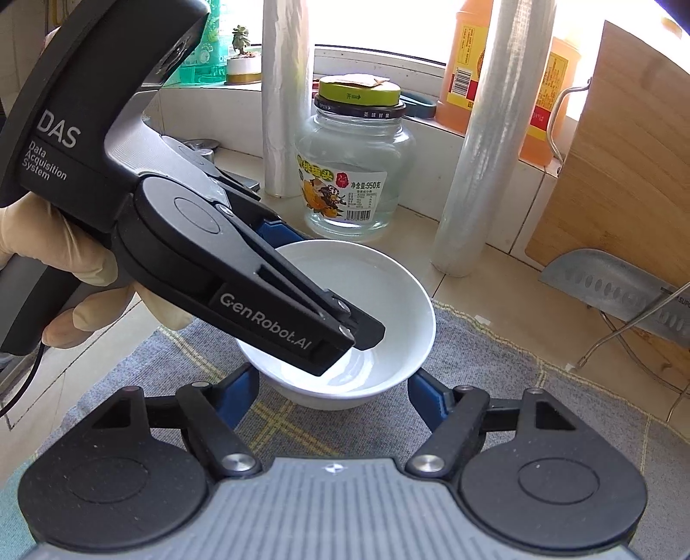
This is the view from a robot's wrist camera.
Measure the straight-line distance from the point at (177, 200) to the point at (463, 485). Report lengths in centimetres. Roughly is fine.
Somewhere around 10 centimetres.
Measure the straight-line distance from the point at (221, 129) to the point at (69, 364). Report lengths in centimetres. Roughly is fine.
Somewhere around 42 centimetres.
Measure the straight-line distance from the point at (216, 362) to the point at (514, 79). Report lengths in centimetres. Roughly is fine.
Somewhere around 29 centimetres.
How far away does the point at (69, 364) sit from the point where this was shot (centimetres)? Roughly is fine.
Its depth is about 19 centimetres.
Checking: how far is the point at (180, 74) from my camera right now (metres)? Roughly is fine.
Estimated at 0.45 metres.
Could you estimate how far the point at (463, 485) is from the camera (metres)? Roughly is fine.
Depth: 0.04 metres.
